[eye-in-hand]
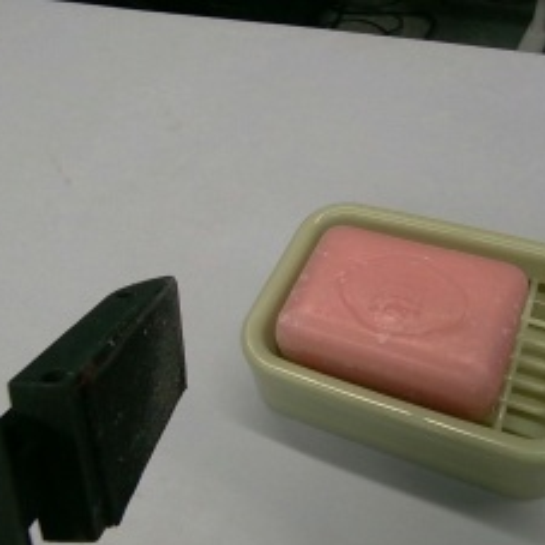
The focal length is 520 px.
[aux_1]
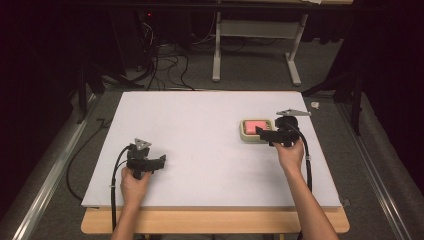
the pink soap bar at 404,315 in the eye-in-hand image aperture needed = 0.07 meters.
